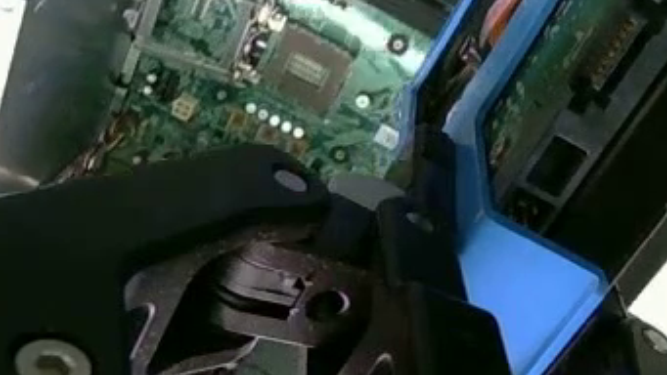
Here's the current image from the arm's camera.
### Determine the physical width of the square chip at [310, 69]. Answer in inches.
Around 1.7 inches.

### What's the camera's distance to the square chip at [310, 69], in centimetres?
Around 43.1 centimetres.

